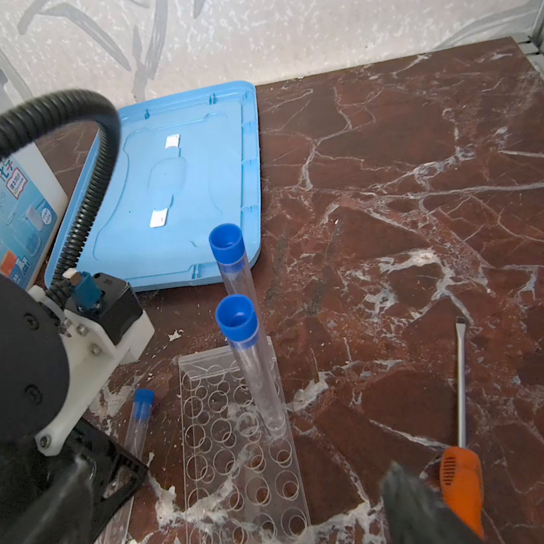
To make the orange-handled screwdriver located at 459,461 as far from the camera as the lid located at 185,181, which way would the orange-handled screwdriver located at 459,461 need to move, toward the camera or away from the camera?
away from the camera

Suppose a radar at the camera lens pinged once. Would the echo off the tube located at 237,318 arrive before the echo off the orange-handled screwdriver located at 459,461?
yes

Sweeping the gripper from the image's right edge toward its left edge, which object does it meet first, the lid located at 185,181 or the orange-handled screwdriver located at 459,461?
the orange-handled screwdriver

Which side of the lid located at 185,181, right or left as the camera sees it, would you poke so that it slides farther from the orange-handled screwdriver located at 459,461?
right

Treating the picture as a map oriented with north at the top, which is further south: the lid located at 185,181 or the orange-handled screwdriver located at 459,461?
the orange-handled screwdriver

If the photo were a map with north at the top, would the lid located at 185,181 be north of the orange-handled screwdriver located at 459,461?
yes

